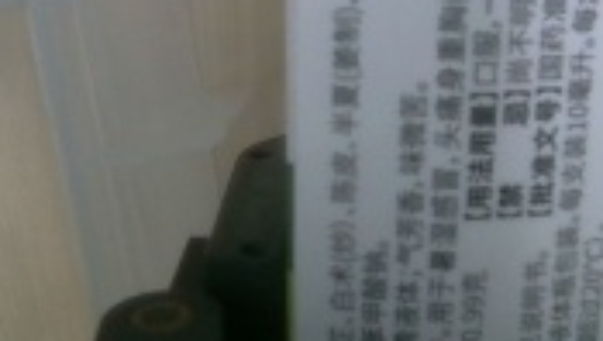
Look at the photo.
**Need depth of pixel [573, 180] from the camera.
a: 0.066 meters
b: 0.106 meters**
a

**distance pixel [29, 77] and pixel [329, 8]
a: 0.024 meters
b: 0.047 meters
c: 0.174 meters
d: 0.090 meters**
c

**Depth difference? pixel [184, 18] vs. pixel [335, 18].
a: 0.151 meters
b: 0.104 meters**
a

